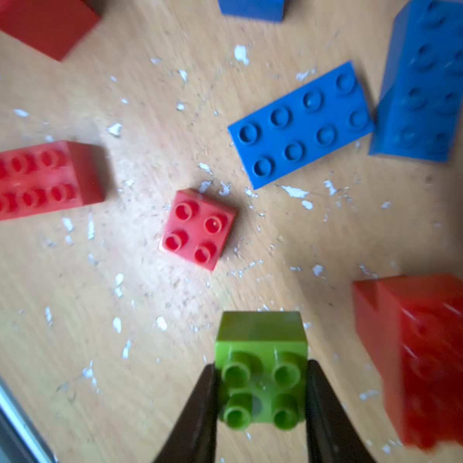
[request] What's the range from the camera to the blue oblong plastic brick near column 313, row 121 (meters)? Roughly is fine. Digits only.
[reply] 0.12
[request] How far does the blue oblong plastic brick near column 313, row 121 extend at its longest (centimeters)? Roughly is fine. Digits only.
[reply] 6
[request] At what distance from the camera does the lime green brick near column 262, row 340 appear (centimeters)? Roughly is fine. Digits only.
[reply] 8
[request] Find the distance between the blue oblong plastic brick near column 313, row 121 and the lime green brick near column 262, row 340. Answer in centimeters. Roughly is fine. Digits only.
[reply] 9
